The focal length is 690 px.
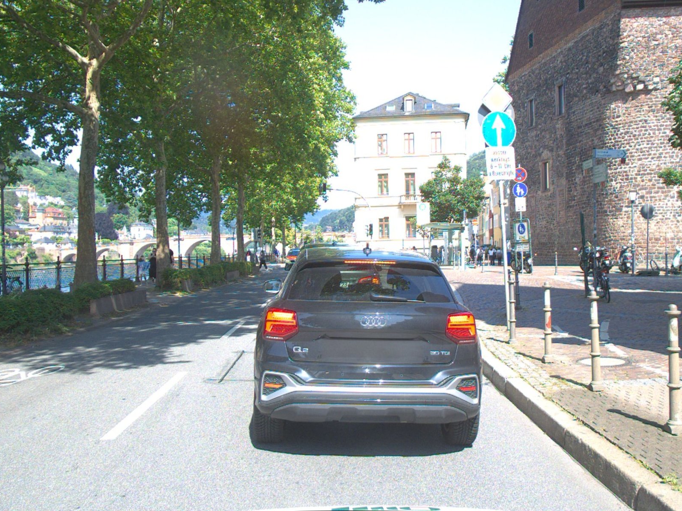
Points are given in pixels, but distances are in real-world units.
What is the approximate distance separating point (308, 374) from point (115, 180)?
1389 inches

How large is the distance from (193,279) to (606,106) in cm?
2647

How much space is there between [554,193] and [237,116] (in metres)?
23.4

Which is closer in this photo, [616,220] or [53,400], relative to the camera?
[53,400]

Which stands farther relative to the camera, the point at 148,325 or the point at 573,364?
the point at 148,325

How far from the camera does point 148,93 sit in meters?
22.2

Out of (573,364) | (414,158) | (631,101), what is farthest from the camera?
(414,158)

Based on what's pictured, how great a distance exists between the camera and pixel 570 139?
146 feet

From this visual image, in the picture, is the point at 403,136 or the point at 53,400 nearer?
the point at 53,400

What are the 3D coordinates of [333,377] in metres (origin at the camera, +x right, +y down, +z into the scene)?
(-0.05, 0.82, 4.86)

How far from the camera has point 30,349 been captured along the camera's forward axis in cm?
1187

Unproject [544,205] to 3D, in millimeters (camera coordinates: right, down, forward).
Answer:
(14509, -3373, 48711)

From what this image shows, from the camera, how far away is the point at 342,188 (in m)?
54.9

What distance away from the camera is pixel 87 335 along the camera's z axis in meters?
13.6

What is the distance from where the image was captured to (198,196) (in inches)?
1940

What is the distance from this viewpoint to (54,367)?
9.59 meters

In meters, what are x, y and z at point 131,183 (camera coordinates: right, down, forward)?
(-12.00, -3.97, 39.68)

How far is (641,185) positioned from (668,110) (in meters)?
20.4

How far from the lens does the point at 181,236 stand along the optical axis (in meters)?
42.4

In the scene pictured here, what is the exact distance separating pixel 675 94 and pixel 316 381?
18.3 m

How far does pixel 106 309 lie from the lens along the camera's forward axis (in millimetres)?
17370

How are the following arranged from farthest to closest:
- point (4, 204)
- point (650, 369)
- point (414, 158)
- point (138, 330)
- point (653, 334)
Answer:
point (414, 158)
point (4, 204)
point (138, 330)
point (653, 334)
point (650, 369)

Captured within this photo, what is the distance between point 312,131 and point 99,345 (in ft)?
77.7
